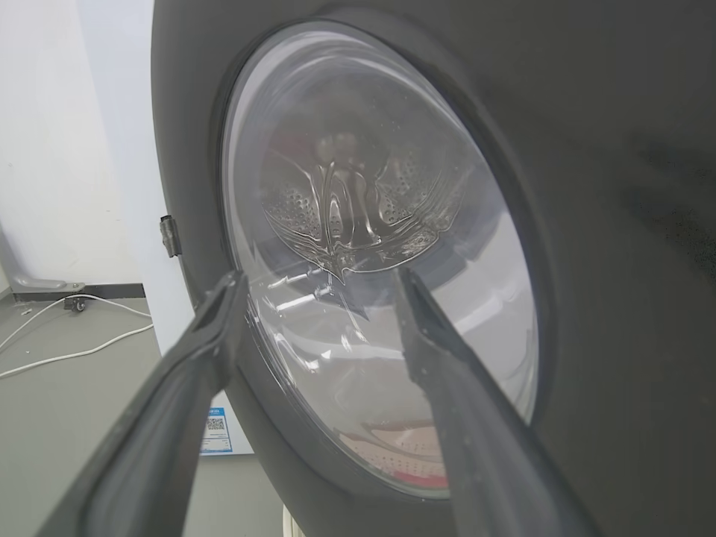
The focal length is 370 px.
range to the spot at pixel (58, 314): 1048 millimetres
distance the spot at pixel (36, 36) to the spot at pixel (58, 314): 770 millimetres
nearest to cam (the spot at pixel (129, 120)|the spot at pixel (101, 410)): the spot at pixel (129, 120)
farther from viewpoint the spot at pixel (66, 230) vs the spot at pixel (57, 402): the spot at pixel (66, 230)
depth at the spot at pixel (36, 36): 759 millimetres
